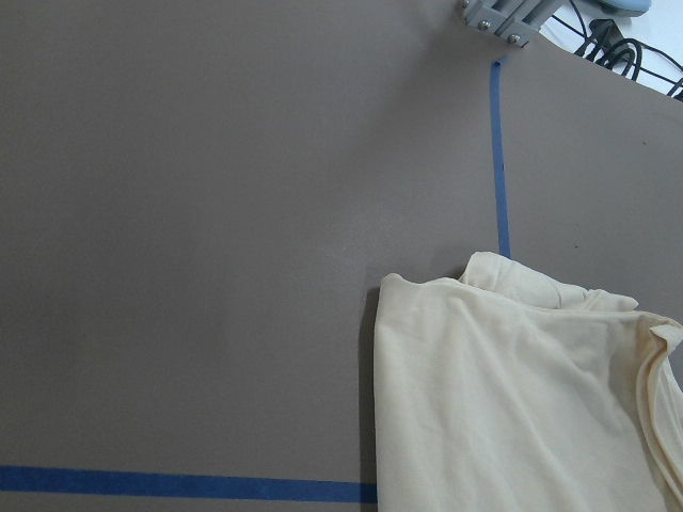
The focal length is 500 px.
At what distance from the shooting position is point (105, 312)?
9.56 inches

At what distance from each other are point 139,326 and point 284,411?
8.6 cm

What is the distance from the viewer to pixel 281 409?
26.2 cm

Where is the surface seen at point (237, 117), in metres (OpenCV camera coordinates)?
(-0.065, -0.088, 0.308)

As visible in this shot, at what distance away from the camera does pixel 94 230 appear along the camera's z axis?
253mm

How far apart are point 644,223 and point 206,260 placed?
0.381 m

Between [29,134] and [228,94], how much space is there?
0.371ft

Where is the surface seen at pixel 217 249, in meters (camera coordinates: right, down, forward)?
(-0.069, -0.006, 0.276)

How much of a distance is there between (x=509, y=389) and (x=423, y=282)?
0.290 feet

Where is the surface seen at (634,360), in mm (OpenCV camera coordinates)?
(219, 76, 371)

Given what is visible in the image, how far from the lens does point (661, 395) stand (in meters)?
0.370

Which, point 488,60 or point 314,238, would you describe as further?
point 488,60

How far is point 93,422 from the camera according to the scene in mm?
226

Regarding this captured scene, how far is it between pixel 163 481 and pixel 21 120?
0.196 m

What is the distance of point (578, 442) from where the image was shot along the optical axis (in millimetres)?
329

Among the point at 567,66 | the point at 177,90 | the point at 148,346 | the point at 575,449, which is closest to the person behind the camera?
the point at 148,346

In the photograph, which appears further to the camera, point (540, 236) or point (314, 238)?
point (540, 236)

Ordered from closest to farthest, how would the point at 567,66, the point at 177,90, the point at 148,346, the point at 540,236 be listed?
1. the point at 148,346
2. the point at 177,90
3. the point at 540,236
4. the point at 567,66

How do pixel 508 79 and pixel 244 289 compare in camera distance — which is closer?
pixel 244 289

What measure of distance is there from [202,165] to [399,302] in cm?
14.4

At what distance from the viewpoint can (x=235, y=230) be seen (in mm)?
283

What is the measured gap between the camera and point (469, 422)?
0.302 meters

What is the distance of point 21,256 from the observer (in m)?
0.236
